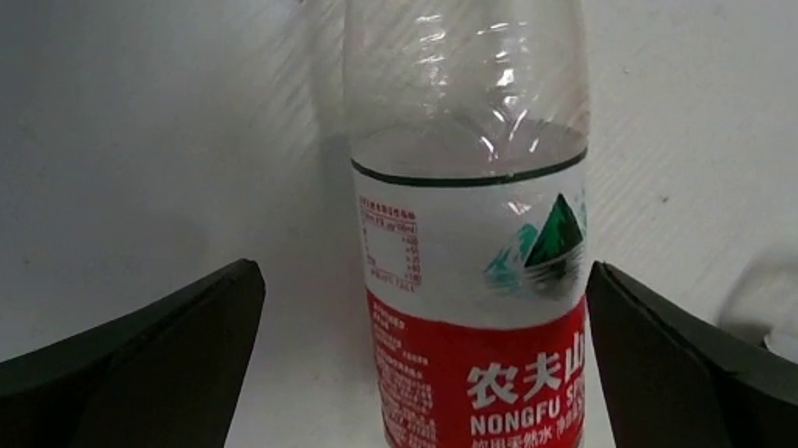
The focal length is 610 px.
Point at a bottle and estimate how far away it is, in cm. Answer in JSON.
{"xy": [467, 91], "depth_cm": 19.4}
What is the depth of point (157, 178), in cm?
17.2
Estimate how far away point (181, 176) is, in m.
0.17
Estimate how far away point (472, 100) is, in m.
0.20
